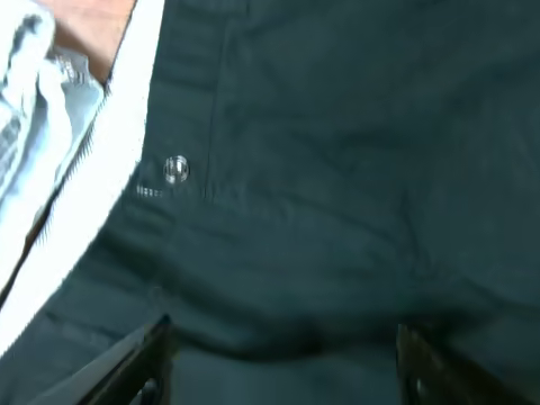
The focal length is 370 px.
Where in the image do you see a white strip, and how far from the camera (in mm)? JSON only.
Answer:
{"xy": [97, 192], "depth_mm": 225}

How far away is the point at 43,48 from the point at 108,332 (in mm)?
159

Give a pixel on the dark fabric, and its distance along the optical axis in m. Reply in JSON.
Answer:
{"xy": [401, 169], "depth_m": 0.257}

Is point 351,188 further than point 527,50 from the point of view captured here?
No

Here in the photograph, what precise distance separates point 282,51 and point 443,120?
12.9 cm

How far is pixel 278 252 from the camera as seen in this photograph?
240mm

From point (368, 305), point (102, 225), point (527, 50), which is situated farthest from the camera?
point (527, 50)

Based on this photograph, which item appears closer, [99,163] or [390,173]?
[99,163]

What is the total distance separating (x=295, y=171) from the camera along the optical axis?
0.245 metres

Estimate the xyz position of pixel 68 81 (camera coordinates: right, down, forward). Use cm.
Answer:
(-10.4, -6.2, 19.3)

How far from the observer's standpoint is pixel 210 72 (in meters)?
0.239

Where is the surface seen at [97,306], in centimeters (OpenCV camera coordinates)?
(-10.2, 6.2, 22.2)

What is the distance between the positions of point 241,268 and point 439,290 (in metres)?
0.140

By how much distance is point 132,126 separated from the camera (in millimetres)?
230

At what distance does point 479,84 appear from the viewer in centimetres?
27.1

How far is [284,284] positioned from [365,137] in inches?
4.54

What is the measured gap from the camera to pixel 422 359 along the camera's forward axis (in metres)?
0.077

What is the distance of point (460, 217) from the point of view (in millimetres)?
259

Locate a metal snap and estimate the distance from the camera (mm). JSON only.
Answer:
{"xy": [177, 170], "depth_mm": 233}

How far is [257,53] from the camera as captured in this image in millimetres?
244
